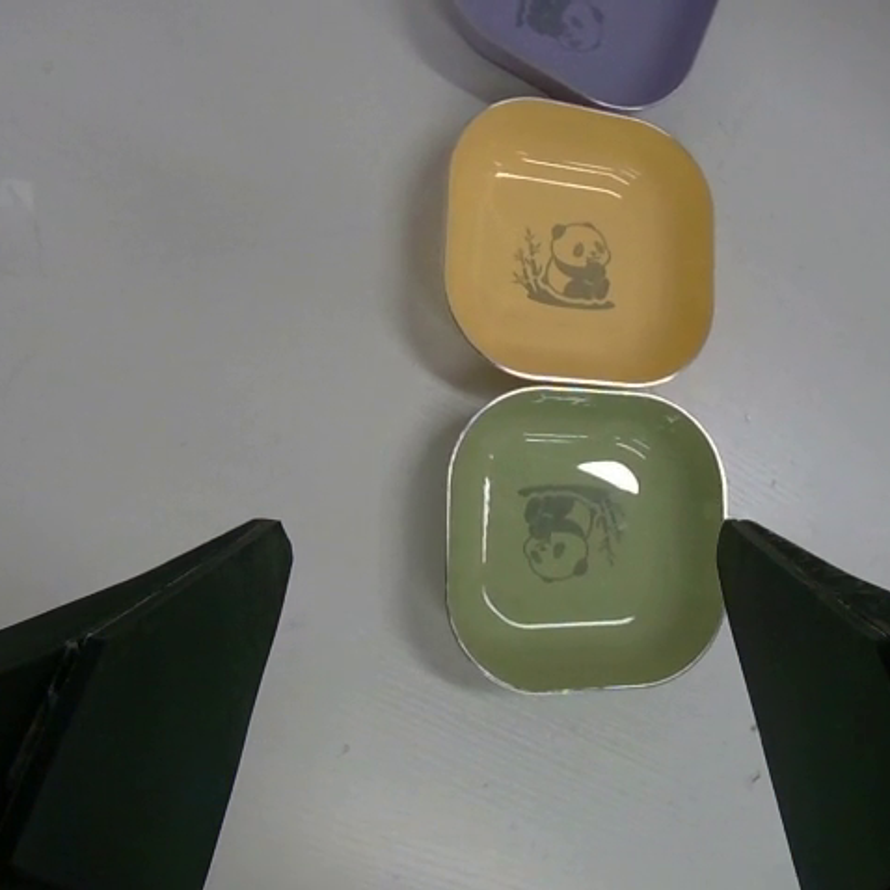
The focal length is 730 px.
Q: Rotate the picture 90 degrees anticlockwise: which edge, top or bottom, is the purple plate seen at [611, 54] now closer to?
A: top
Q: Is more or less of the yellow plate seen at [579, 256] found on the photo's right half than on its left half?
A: more
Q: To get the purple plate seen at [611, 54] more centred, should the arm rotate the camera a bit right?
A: yes
